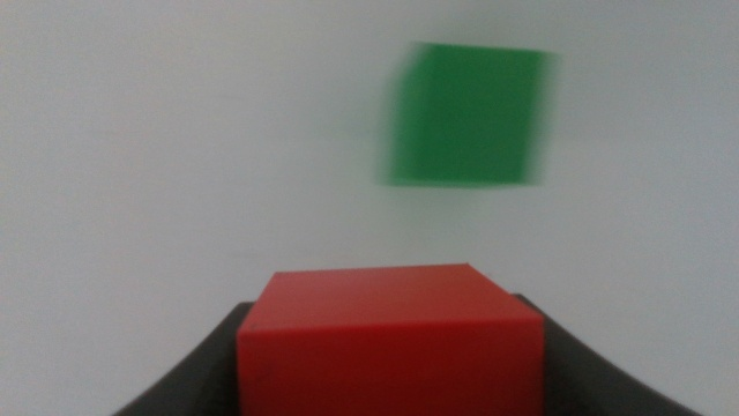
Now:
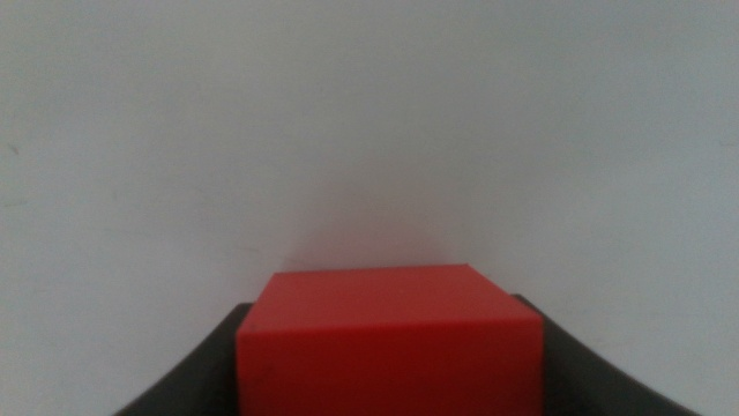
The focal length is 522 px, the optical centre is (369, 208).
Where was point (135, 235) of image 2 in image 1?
[701, 338]
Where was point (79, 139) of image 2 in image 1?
[680, 286]
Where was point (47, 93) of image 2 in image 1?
[668, 262]
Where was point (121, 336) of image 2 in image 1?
[688, 390]
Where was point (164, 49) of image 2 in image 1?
[721, 245]
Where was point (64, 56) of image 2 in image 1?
[677, 245]
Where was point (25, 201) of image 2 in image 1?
[654, 315]
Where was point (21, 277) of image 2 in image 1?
[648, 354]
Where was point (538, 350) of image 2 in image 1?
on the gripper
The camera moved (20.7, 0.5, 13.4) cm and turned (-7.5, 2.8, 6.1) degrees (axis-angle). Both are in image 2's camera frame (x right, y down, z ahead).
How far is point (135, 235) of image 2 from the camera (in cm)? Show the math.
Same point in image 1: (701, 338)
Lens distortion: small
Without the rotation = (701, 338) rotated by (7.5, -2.8, -6.1) degrees = (668, 232)
Parallax in x = 668 − 135 = 533 px
Pixels from centre = 668 − 369 = 299 px
Depth = (focal length × move right − pixels from centre × move ahead) ÷ parallax = (522 × 20.7 − 299 × 13.4) ÷ 533 = (10805.4 − 4006.6) ÷ 533 = 6798.8 ÷ 533 = 12.8 cm
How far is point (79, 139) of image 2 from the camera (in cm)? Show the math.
Same point in image 1: (680, 286)
Lens distortion: small
Without the rotation = (680, 286) rotated by (7.5, -2.8, -6.1) degrees = (647, 185)
Parallax in x = 647 − 79 = 568 px
Pixels from centre = 647 − 369 = 278 px
Depth = (focal length × move right − pixels from centre × move ahead) ÷ parallax = (522 × 20.7 − 278 × 13.4) ÷ 568 = (10805.4 − 3725.2) ÷ 568 = 7080.2 ÷ 568 = 12.5 cm
